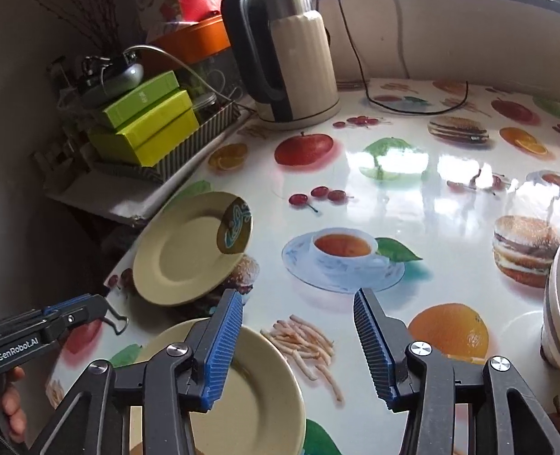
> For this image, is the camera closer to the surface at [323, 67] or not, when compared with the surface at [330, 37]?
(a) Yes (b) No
(a)
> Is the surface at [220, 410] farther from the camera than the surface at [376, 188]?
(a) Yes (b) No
(b)
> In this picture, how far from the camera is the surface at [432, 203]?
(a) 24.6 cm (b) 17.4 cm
(a)
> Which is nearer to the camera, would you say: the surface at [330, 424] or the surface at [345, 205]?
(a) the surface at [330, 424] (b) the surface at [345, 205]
(a)
